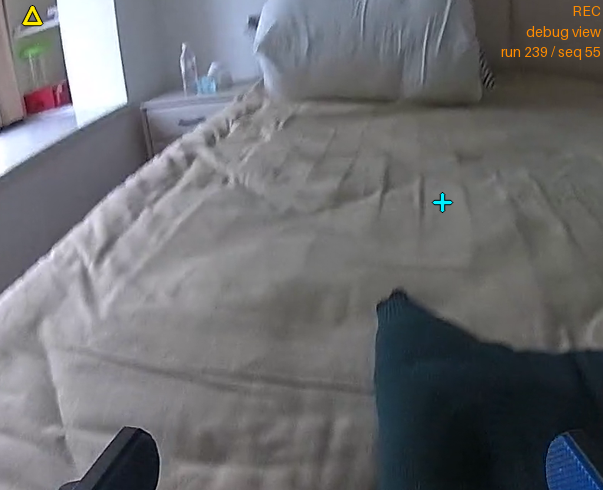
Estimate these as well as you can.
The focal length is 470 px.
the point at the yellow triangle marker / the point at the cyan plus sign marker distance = 2192 millimeters
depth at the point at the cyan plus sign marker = 643 millimeters
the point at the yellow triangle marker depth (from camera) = 1838 millimeters
